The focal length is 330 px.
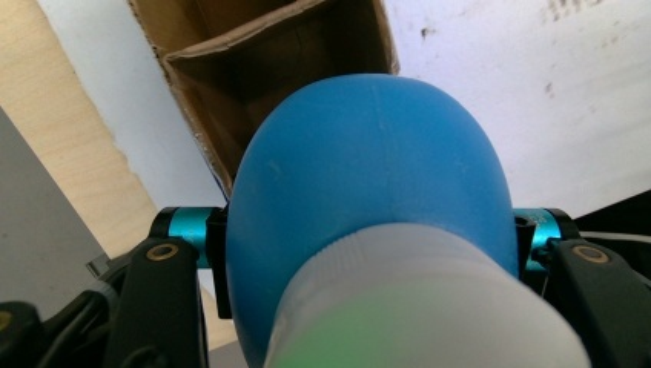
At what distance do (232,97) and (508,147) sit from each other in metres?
0.284

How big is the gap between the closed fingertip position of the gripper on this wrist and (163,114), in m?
0.263

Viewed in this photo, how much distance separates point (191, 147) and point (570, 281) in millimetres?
311

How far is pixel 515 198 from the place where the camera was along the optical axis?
1.207ft

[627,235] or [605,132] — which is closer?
[605,132]

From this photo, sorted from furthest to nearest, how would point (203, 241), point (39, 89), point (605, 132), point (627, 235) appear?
point (627, 235), point (605, 132), point (39, 89), point (203, 241)

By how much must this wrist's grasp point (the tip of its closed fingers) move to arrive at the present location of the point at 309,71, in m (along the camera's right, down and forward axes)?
(-0.024, -0.112, 0.201)

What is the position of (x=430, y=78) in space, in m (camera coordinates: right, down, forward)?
(0.103, -0.101, 0.321)

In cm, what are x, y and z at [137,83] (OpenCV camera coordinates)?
(-16.9, -9.0, 29.9)

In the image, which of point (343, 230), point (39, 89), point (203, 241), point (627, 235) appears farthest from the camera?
point (627, 235)

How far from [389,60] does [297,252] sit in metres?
0.114

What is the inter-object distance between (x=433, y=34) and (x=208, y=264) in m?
0.300

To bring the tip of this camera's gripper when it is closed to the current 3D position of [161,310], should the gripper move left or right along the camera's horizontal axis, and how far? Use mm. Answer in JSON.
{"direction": "left", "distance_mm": 44}

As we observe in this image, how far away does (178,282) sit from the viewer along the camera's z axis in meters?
0.075

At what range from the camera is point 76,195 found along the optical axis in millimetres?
329

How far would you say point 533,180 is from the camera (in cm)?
36.4

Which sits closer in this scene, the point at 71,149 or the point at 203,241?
the point at 203,241

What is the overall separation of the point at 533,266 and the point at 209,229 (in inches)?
3.88

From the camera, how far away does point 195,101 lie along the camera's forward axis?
15.5 centimetres

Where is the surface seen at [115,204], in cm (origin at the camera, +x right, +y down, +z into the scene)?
(-21.2, 2.2, 33.7)

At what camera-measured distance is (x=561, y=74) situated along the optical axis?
333 millimetres

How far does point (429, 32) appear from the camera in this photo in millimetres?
309

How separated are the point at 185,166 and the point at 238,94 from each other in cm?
8.9

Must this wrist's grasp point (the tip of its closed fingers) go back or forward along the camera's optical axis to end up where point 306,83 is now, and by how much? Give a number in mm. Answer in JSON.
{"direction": "forward", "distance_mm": 203}

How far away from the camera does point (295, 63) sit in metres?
0.310

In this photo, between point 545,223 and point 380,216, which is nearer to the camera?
point 380,216

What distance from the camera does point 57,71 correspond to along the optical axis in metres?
0.295
